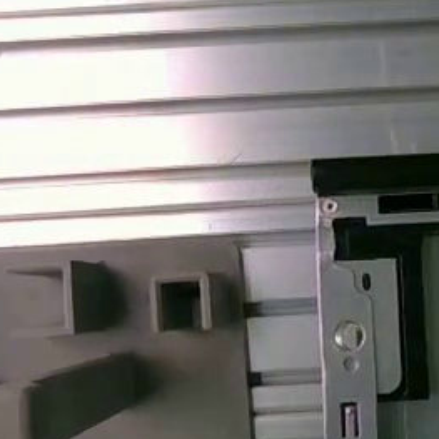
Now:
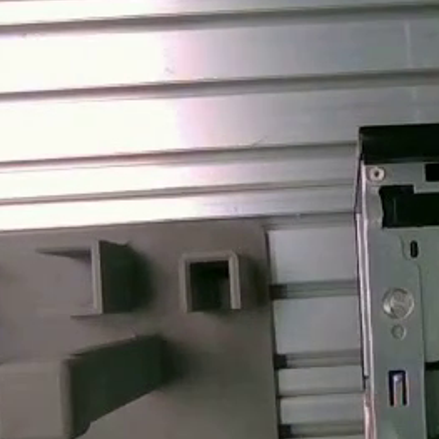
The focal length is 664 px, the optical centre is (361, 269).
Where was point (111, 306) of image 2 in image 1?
[82, 326]
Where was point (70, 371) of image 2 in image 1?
[30, 399]
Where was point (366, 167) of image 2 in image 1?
[319, 200]
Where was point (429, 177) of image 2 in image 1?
[382, 209]
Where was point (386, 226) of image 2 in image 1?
[338, 259]
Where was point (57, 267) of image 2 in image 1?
[30, 287]
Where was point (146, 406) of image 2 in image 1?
[120, 424]
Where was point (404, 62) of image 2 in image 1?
[378, 80]
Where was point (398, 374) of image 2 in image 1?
[349, 406]
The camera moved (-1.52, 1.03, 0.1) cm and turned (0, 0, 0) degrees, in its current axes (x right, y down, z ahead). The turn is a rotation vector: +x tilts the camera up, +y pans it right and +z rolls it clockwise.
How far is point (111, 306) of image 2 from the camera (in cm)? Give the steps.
Match in image 1: (82, 326)
Lens distortion: small
Corrected for the turn = (82, 326) rotated by (0, 0, 0) degrees = (82, 326)
Parallax in x = 82 - 111 = -29 px
Pixels from centre = 82 - 361 = -279 px
Depth = (focal length * move right - pixels from centre * move ahead) / parallax = (664 * (-1.52) - (-279) * 0.1) / (-29) = (-1009.28 - (-27.9)) / (-29) = -981.38 / (-29) = 33.8 cm
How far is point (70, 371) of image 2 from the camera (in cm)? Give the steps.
Match in image 1: (30, 399)
Lens distortion: small
Corrected for the turn = (30, 399) rotated by (0, 0, 0) degrees = (30, 399)
Parallax in x = 30 - 70 = -40 px
Pixels from centre = 30 - 361 = -331 px
Depth = (focal length * move right - pixels from centre * move ahead) / parallax = (664 * (-1.52) - (-331) * 0.1) / (-40) = (-1009.28 - (-33.1)) / (-40) = -976.18 / (-40) = 24.4 cm
